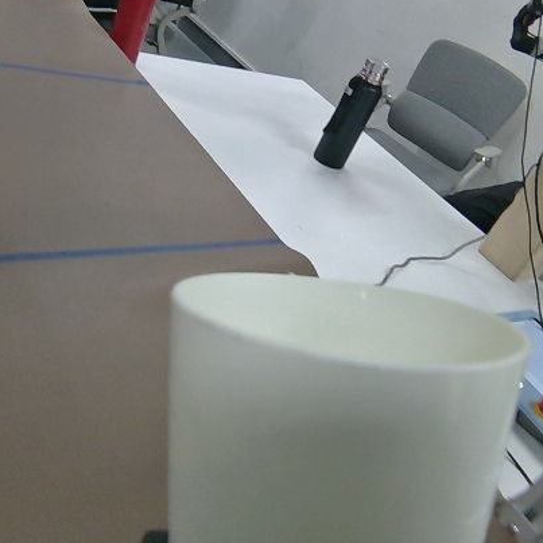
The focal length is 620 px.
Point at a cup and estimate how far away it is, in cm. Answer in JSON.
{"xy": [342, 411], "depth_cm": 12.0}
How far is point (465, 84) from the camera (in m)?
2.499
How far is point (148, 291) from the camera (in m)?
0.583
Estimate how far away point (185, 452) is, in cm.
13.8
